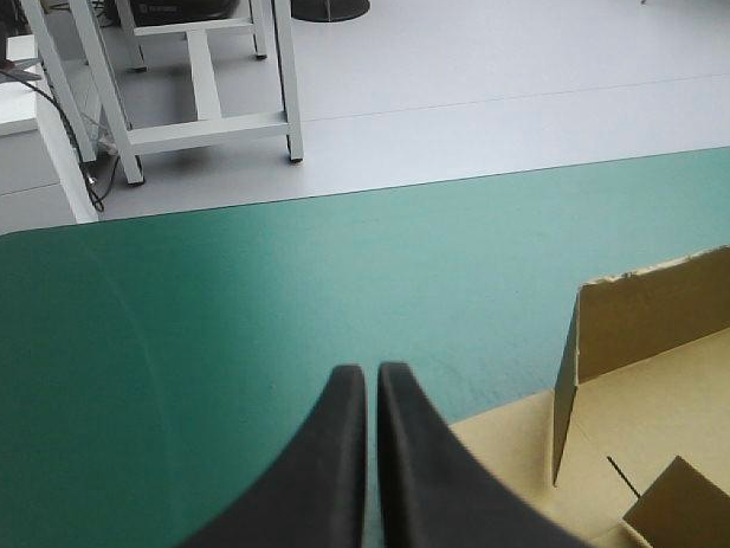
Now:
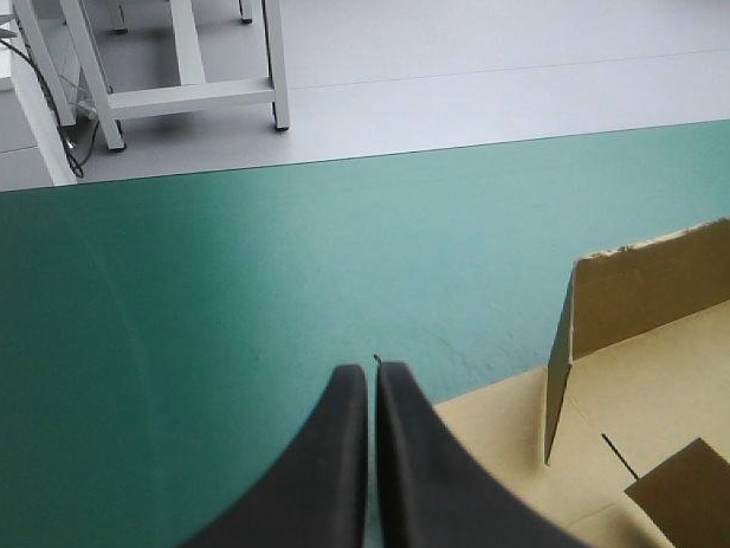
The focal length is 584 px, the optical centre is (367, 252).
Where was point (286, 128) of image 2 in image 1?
[300, 159]
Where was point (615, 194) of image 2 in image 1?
[619, 222]
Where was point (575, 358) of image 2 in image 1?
[581, 381]
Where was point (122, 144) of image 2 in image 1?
[141, 179]
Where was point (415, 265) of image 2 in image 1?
[423, 293]
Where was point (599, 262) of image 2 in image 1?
[603, 287]
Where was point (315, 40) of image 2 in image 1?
[327, 74]
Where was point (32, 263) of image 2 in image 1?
[56, 296]
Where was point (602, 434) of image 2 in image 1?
[608, 457]
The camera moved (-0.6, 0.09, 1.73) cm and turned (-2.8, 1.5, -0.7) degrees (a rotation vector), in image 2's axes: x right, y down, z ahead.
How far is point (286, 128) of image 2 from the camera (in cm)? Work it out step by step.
Same point in image 1: (300, 159)
Lens distortion: small
Corrected for the turn = (300, 159) rotated by (2.8, -1.5, 0.7) degrees = (285, 128)
Parallax in x = 285 - 286 = -1 px, too small to triangulate
Depth by eye ≈ 209.5 cm
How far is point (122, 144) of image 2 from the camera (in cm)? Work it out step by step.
Same point in image 1: (141, 179)
Lens distortion: small
Corrected for the turn = (141, 179) rotated by (2.8, -1.5, 0.7) degrees = (123, 146)
Parallax in y = 146 - 144 = 2 px, too small to triangulate
Depth by eye ≈ 197.3 cm
